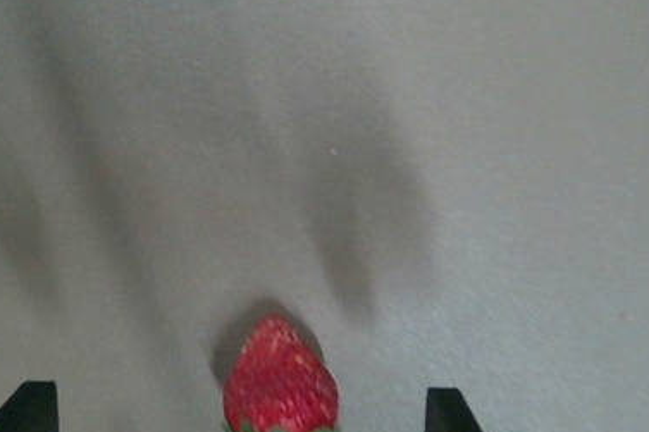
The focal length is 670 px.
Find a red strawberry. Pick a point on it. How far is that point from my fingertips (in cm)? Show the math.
Where the fingertips would meet: pixel (242, 428), depth: about 16.4 cm
Red strawberry: pixel (281, 391), depth: about 17.7 cm
Ahead = object depth - fingertip depth = 17.7 - 16.4 = 1.3 cm
Right of the fingertips: about 1.0 cm
Down from the fingertips: about -0.5 cm
Total distance = sqrt(ahead^2 + right^2 + down^2) = sqrt(1.3^2 + 1.0^2 + (-0.5)^2) = 1.7 cm
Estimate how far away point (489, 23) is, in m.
0.181
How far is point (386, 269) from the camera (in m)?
0.189
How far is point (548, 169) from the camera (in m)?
0.186
